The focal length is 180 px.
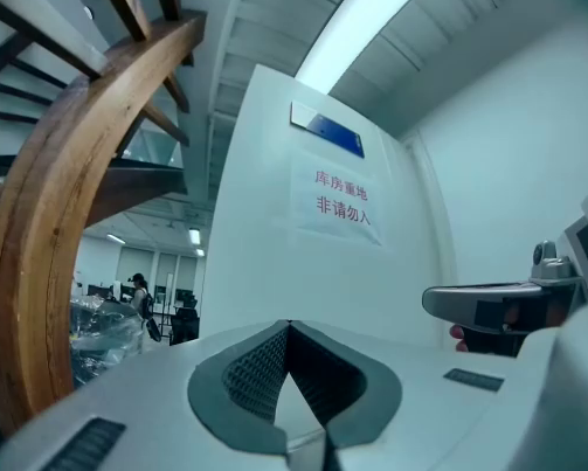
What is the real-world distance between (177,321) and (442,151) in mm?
3498

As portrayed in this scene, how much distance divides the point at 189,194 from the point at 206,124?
1.190m

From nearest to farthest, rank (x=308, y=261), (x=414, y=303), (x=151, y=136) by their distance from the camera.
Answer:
(x=308, y=261) < (x=414, y=303) < (x=151, y=136)

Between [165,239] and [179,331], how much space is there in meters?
1.610

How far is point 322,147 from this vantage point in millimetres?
458

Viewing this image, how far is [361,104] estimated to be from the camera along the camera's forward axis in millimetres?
1084

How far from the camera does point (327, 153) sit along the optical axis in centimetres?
46.2

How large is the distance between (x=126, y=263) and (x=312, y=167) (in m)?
3.861

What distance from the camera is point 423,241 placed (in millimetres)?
607

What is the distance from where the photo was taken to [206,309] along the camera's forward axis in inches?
9.61

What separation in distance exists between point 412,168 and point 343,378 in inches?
37.28

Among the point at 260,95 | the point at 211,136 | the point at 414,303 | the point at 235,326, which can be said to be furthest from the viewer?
the point at 211,136

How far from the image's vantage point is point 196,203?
7.209ft

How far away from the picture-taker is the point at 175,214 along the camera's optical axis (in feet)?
8.154

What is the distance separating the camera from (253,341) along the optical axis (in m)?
0.076

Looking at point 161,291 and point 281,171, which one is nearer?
point 281,171

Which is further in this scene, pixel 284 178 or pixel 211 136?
pixel 211 136

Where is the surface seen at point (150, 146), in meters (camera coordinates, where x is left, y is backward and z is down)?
(2.374, -2.248, -1.492)

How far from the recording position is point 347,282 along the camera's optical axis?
1.252 ft

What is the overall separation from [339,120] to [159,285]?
11.956 feet

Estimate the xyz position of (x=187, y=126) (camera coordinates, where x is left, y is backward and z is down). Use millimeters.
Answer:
(744, -1015, -774)

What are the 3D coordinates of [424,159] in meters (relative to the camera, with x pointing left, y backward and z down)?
(-0.667, -0.748, -0.385)

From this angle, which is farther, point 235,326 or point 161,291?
point 161,291
